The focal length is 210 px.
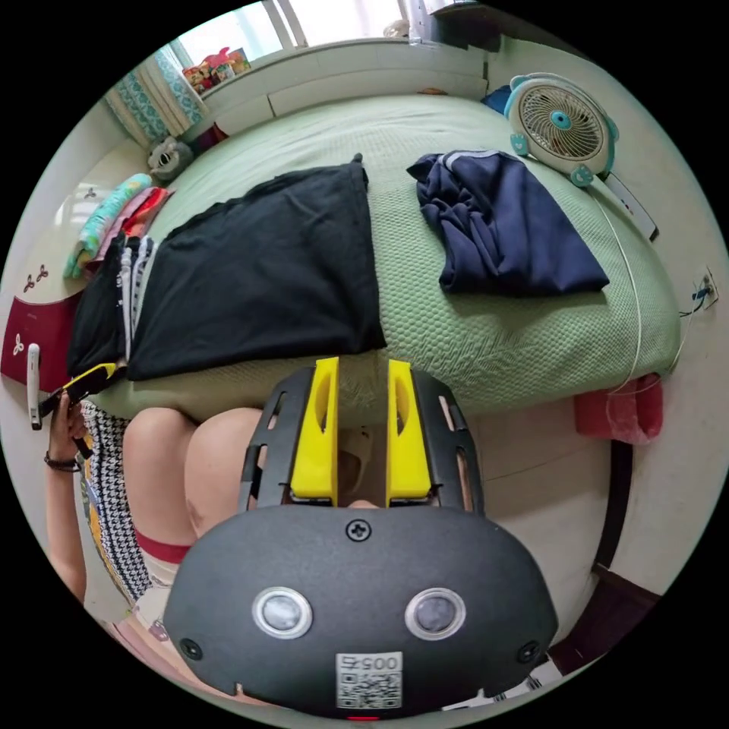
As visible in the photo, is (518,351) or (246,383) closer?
(518,351)

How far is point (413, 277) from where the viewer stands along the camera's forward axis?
0.226 metres

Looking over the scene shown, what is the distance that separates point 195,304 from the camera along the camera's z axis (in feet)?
0.907

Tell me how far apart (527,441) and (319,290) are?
2.631ft

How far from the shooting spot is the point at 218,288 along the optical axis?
27.1 centimetres

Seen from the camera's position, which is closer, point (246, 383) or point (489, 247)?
point (489, 247)

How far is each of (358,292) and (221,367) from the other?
0.209 m

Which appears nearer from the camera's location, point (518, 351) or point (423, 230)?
point (518, 351)

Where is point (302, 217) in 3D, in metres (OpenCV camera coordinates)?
(-0.100, -0.233, 0.271)

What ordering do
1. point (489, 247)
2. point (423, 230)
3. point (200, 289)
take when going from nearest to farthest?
point (489, 247) < point (423, 230) < point (200, 289)

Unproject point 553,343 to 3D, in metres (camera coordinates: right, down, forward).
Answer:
(0.229, -0.031, 0.199)

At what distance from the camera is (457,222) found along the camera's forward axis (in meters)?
0.207

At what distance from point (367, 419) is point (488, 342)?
0.171 m

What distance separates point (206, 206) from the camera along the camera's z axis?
375 mm

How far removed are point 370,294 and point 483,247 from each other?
0.133 metres

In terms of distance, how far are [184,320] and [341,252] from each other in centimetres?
28.8

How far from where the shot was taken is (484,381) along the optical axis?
0.722 ft

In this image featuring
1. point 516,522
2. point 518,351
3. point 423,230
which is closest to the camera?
point 518,351

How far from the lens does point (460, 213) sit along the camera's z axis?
206 millimetres

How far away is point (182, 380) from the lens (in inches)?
10.66

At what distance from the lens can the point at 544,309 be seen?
20.0 centimetres

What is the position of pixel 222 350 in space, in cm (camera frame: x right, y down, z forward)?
(-19.2, -2.4, 24.2)

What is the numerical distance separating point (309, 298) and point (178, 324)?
10.31 inches
